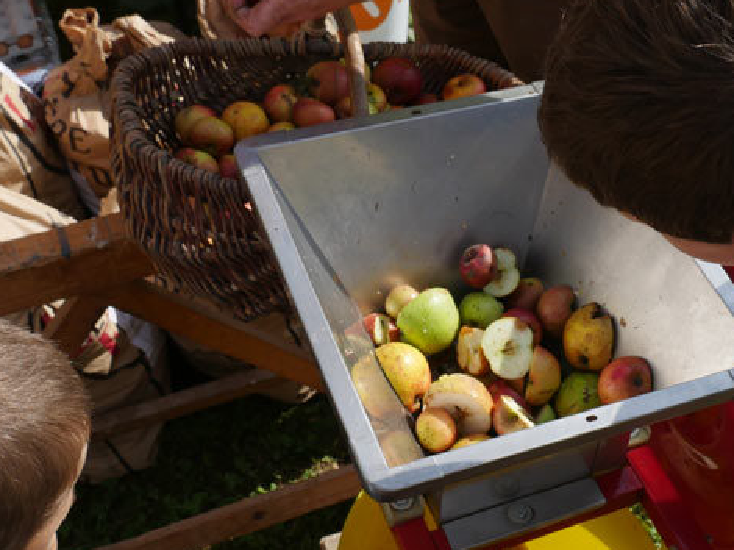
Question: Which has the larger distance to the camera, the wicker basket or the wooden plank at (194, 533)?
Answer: wooden plank

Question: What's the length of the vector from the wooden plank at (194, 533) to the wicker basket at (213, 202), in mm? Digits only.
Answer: 608

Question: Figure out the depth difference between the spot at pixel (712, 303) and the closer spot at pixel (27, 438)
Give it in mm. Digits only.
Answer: 163

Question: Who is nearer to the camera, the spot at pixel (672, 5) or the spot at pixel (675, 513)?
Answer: spot at pixel (672, 5)

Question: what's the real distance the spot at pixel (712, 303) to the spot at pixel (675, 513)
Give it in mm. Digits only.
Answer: 232

